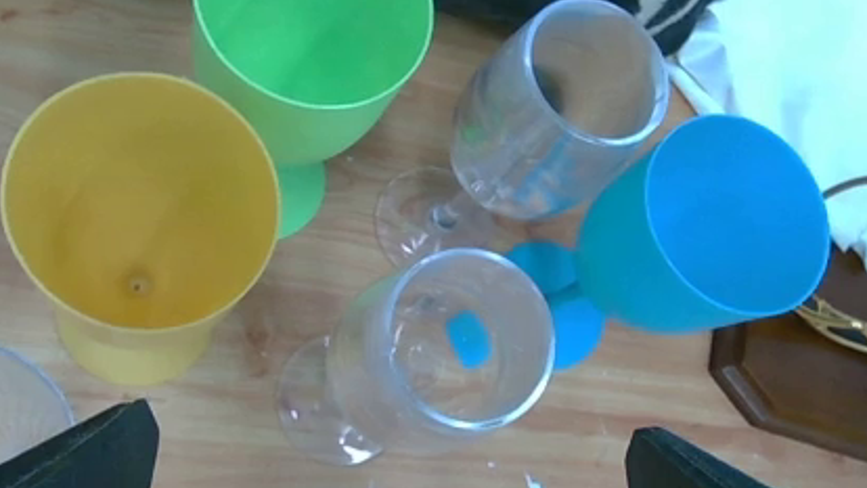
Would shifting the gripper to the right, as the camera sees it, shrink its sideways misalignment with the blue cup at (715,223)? yes
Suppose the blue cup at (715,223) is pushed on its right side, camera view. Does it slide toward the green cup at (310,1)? yes
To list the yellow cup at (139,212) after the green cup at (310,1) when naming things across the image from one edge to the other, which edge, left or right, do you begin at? right
